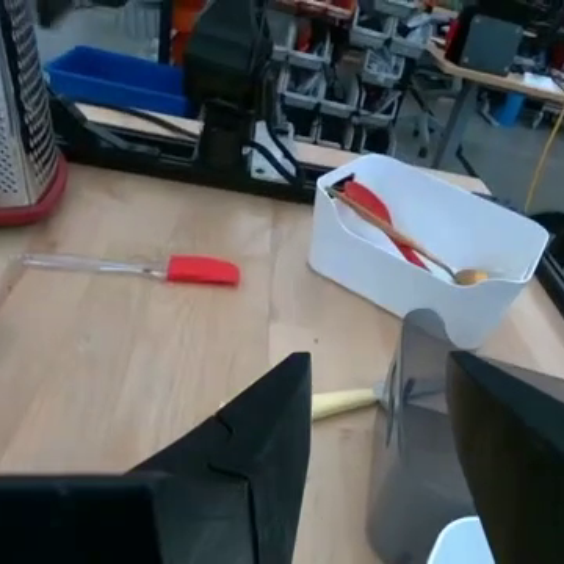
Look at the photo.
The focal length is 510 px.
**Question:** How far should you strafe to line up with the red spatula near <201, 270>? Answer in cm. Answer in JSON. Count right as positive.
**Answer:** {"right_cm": -11.6}

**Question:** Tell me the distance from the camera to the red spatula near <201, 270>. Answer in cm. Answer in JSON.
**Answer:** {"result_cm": 42.1}

